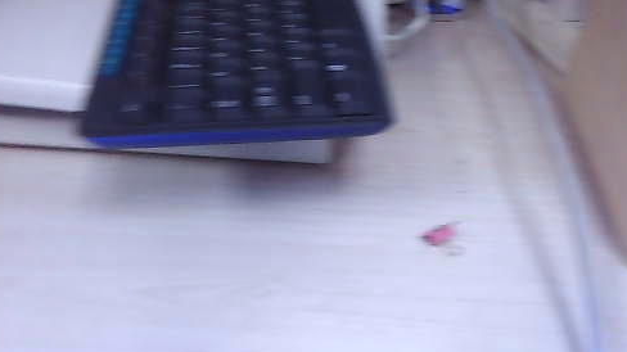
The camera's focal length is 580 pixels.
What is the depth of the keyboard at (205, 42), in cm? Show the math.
Actual span: about 13.6 cm
Edge pixels: (107, 42), (369, 42)
Apparent span = 369 - 107 = 262 px
Depth = focal length * actual span / apparent span = 580 * 13.6 / 262 = 30.1 cm
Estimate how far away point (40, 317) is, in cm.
26.5
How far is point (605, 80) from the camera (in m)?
0.371
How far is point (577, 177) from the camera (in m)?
0.379
